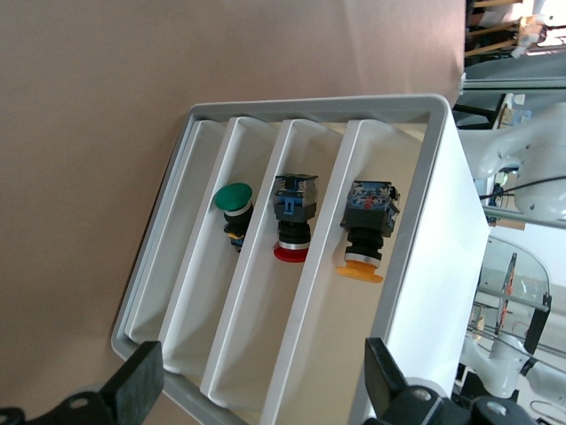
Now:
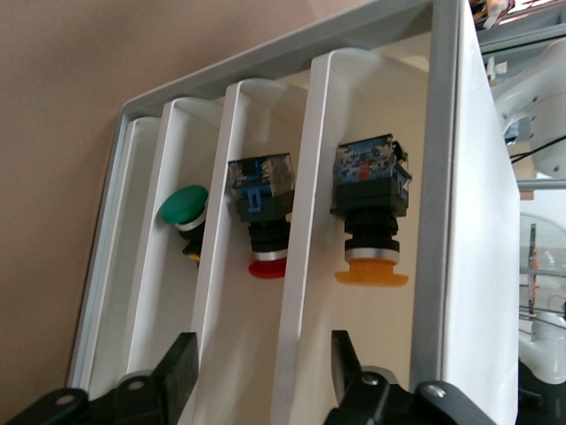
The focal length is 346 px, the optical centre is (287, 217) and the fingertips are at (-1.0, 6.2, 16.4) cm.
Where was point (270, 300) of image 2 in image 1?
[286, 276]
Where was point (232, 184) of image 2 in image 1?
[275, 192]
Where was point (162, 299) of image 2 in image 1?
[204, 262]
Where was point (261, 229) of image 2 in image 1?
[289, 227]
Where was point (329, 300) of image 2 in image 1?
[329, 283]
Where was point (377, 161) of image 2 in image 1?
[378, 198]
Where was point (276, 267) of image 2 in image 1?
[294, 255]
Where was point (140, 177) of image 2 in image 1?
[197, 166]
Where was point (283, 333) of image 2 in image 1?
[296, 300]
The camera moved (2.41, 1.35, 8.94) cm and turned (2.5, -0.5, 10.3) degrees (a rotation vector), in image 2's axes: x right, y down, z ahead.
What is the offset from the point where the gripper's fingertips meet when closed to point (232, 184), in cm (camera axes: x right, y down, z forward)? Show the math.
Match in image 1: (275, 192)
Lens distortion: small
Without the rotation = (275, 192) rotated by (-2.5, 0.5, -10.3) degrees = (275, 209)
Shift in x = 275 − 232 = 43 px
Pixels from centre = 275 − 287 = -12 px
Depth = (focal length × move right − pixels from centre × move ahead) ÷ shift = (346 × 2.41 − (-12) × 8.94) ÷ 43 = (833.86 − (-107.28)) ÷ 43 = 941.14 ÷ 43 = 21.9 cm
Right of the camera = (x − centre x) × depth ÷ focal length = (232 − 287) × 21.9 ÷ 346 = -3.5 cm
Down from the camera = (y − centre y) × depth ÷ focal length = (184 − 217) × 21.9 ÷ 346 = -2.1 cm
From the fingertips = (right, down, depth) − fingertips = (-3.5, -2.1, 21.9) − (-1.0, 6.2, 16.4) = (-2.5, -8.3, 5.5) cm
Between the fingers? no
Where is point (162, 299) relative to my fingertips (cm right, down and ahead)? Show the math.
Match in image 1: (204, 262)
Lens distortion: small
Without the rotation = (204, 262) rotated by (-2.5, 0.5, -10.3) degrees = (217, 291)
Shift in x = 217 − 162 = 55 px
Pixels from centre = 217 − 287 = -70 px
Depth = (focal length × move right − pixels from centre × move ahead) ÷ shift = (346 × 2.41 − (-70) × 8.94) ÷ 55 = (833.86 − (-625.8)) ÷ 55 = 1459.66 ÷ 55 = 26.5 cm
Right of the camera = (x − centre x) × depth ÷ focal length = (162 − 287) × 26.5 ÷ 346 = -9.6 cm
Down from the camera = (y − centre y) × depth ÷ focal length = (299 − 217) × 26.5 ÷ 346 = 6.3 cm
From the fingertips = (right, down, depth) − fingertips = (-9.6, 6.3, 26.5) − (-1.0, 6.2, 16.4) = (-8.6, 0.1, 10.1) cm
Between the fingers? no
